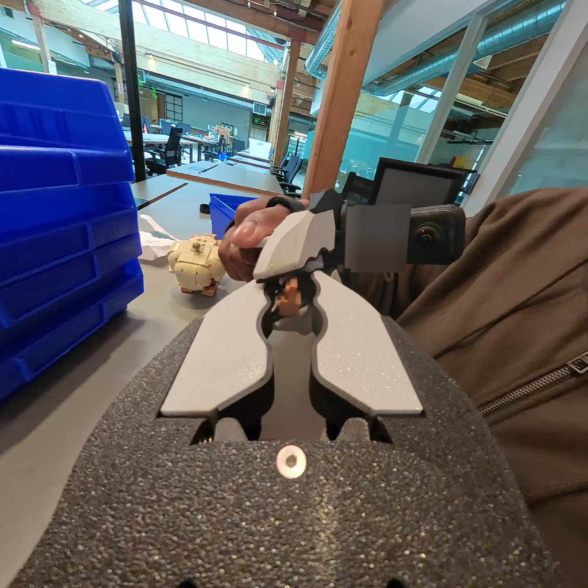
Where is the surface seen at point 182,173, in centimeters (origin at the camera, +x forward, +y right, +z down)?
(156.1, -70.4, -76.2)

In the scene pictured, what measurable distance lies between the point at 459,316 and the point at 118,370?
36.7 centimetres

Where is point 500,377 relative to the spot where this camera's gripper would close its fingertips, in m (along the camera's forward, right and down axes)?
(0.082, 0.190, 0.087)

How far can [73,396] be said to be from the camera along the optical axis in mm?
206

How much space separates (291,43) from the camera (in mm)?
4610

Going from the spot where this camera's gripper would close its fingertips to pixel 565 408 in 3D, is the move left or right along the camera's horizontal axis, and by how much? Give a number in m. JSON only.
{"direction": "right", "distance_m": 0.201}

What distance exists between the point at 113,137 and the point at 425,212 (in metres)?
0.28

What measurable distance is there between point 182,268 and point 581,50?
8.198 feet

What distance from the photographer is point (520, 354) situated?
0.22 meters

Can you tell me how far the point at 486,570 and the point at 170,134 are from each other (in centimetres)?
456.5

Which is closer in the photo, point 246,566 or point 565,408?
point 246,566

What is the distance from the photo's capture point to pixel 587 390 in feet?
0.59

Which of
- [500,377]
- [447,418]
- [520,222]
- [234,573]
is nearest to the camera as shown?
[234,573]

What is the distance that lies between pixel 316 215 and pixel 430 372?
0.10 m

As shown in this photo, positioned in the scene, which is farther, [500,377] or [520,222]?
[520,222]

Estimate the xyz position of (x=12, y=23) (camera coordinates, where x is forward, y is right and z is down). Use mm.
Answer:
(4559, -5210, -5006)

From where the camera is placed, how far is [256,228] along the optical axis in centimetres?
13.9

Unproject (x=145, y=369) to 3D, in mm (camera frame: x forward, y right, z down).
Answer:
(74, -45, 23)

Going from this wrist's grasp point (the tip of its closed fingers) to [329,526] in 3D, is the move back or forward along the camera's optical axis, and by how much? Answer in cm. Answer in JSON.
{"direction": "back", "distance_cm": 10.2}

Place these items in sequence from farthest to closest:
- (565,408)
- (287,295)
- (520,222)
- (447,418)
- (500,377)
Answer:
1. (520,222)
2. (500,377)
3. (565,408)
4. (287,295)
5. (447,418)

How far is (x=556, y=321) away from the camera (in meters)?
0.21

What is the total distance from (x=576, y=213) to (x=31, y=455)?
51.4cm

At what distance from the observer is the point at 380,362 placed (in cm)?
7.6

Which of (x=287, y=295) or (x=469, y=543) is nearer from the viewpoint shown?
(x=469, y=543)

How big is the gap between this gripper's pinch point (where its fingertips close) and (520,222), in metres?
0.32

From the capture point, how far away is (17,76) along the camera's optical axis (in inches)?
8.25

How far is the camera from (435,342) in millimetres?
295
